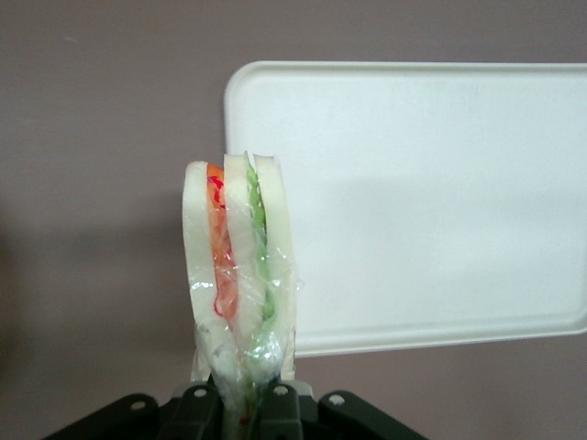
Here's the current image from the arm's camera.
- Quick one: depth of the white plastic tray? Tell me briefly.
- 33.9 cm or so.
